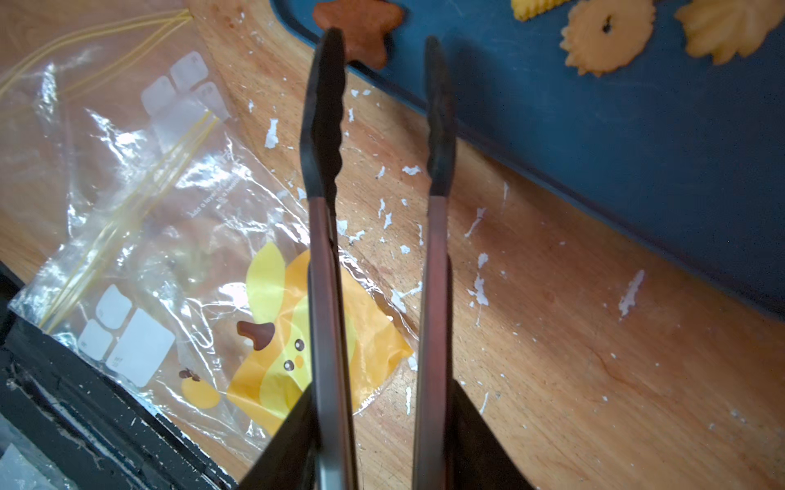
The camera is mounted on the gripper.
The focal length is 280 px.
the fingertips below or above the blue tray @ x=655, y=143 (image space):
Below.
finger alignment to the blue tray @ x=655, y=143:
Right: 15.6 centimetres / up: 6.3 centimetres.
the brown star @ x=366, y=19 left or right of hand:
Left.
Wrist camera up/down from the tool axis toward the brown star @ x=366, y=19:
Up.
